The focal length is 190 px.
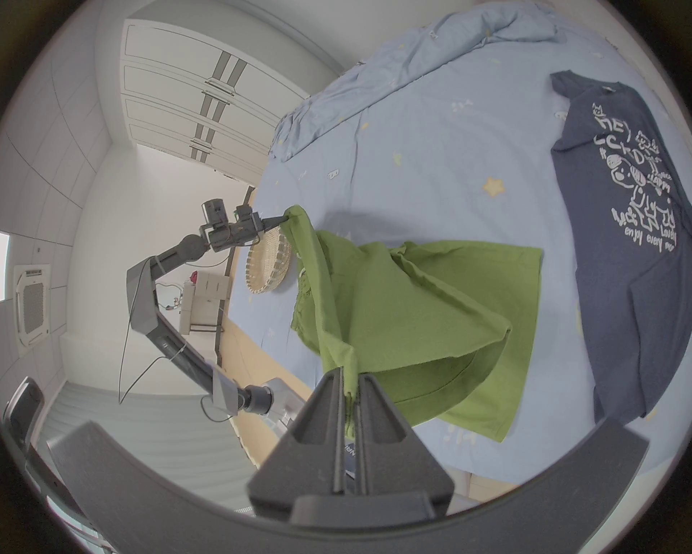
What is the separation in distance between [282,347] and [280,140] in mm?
1085

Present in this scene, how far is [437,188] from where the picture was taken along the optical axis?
0.303m

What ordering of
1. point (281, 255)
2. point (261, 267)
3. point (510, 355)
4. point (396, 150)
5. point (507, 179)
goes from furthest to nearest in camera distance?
point (261, 267), point (281, 255), point (396, 150), point (507, 179), point (510, 355)

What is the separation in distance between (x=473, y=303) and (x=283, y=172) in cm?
101.5

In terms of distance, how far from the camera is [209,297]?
8.855 feet

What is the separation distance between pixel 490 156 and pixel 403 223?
20.4 cm

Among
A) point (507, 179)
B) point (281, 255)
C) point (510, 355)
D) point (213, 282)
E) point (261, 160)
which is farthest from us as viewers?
point (213, 282)

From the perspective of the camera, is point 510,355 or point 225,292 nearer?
point 510,355

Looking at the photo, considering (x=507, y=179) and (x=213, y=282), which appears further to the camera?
(x=213, y=282)

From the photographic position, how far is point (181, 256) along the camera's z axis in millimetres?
322

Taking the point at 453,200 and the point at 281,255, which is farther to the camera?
the point at 281,255

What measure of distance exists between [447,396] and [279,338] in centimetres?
52.3

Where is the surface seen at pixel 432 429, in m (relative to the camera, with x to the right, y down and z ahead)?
(0.136, 0.237, 0.225)

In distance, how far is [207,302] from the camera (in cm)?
271.0

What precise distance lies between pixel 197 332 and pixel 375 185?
361.5cm

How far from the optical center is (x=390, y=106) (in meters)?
0.429

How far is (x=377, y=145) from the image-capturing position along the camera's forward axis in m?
0.430

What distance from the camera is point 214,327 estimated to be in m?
2.838

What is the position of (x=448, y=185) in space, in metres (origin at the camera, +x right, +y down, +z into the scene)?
(0.184, -0.164, 0.288)

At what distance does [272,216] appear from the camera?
0.817 metres

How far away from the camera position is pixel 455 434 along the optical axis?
20.0cm

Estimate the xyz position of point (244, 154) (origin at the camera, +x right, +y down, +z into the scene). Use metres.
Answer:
(-1.007, -1.222, 1.511)

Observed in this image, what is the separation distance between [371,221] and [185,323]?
3.433 m
